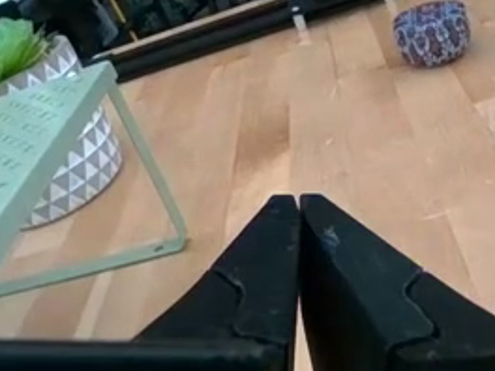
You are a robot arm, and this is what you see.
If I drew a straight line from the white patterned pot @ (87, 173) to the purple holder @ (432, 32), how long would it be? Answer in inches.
roughly 12.5 in
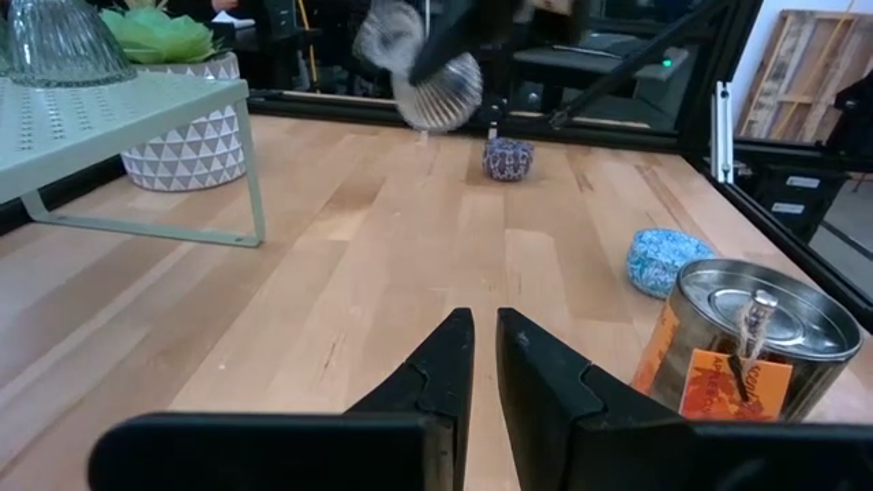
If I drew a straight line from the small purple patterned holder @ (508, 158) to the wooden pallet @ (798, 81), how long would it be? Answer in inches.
roughly 154.5 in
